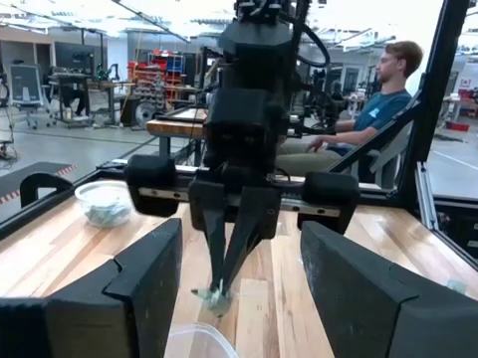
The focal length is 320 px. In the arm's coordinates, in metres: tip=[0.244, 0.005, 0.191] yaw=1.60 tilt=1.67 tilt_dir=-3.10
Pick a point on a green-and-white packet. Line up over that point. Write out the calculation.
Green-and-white packet: pixel (215, 297)
Going straight down, the gripper lands: below the picture
Error right in the picture ≈ -0.006 m
Error up in the picture ≈ 0.103 m
Picture right, in the arm's axes = (cos(yaw), sin(yaw)) = (cos(1.60), sin(1.60)) = (-0.029, 1.000)
Picture up, in the arm's axes = (-sin(yaw), cos(yaw)) = (-1.000, -0.029)
Move = error right × picture right + error up × picture up = -0.006 × (-0.029, 1.000) + 0.103 × (-1.000, -0.029) = (-0.103, -0.009) m
Target = tip + move = (0.244, 0.005) + (-0.103, -0.009) = (0.141, -0.004) m
Length of the move = √((-0.103)² + (-0.009)²) = 0.103 m
Already lined up (within 0.02 m)? 0.103 ≥ 0.02, so no
